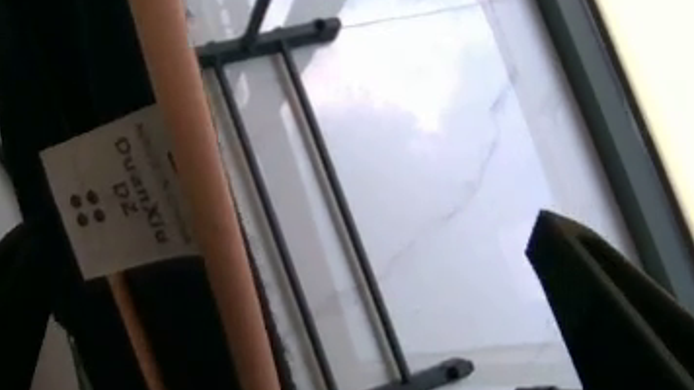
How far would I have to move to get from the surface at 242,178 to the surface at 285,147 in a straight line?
Roughly 0.09 meters
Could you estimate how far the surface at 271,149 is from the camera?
Roughly 1.11 meters
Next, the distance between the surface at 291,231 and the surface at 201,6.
Roughly 0.44 meters
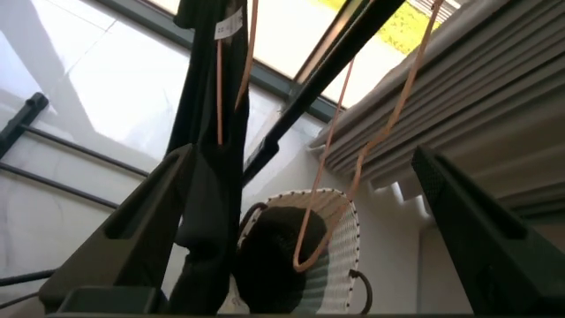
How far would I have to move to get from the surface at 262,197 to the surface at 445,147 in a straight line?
Roughly 0.69 meters
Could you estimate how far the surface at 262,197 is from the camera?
Roughly 1.18 meters
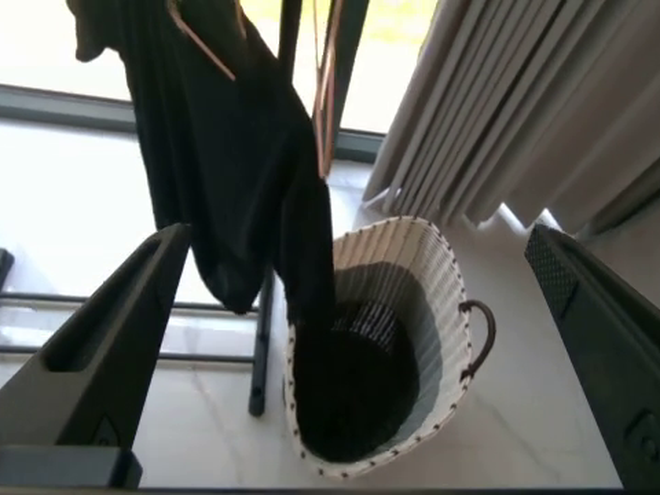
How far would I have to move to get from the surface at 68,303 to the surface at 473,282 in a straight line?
Roughly 1.10 meters
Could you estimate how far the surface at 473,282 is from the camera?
Roughly 1.33 meters
